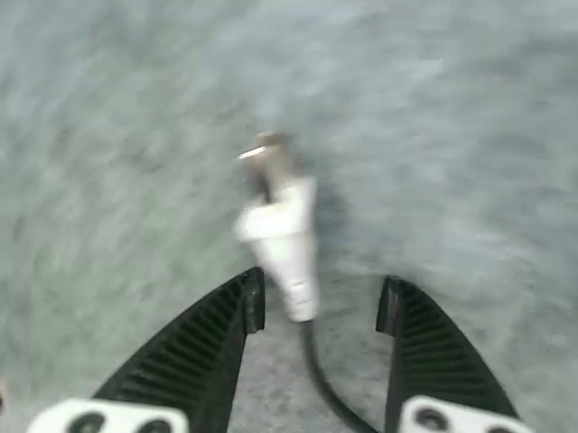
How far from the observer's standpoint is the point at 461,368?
0.288 feet

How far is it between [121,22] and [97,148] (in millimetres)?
35

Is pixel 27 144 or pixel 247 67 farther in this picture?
pixel 27 144

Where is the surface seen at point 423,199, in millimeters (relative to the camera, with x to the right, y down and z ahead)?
(33, -5, 108)

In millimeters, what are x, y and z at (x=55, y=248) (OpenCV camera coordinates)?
(-80, 10, 135)

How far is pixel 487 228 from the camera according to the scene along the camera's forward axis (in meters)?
0.109

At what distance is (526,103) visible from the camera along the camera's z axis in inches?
3.67

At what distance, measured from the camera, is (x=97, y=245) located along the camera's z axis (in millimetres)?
132

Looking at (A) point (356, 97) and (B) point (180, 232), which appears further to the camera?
(B) point (180, 232)

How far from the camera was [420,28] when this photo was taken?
90mm

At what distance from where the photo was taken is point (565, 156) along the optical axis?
0.097m

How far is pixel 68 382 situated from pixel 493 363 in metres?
0.162

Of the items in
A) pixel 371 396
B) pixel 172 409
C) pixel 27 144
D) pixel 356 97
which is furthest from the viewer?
pixel 371 396

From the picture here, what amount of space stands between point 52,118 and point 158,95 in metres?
0.034

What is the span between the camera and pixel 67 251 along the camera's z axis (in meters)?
0.135

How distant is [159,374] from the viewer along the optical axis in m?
0.085

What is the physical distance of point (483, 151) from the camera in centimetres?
10.0

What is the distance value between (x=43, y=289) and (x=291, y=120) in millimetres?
110

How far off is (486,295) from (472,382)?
4.1 cm

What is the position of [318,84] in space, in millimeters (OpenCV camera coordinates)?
(5, -32, 99)

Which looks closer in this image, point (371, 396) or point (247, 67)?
point (247, 67)

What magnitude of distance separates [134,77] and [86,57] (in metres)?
0.013

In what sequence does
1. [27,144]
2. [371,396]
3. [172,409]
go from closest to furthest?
1. [172,409]
2. [27,144]
3. [371,396]
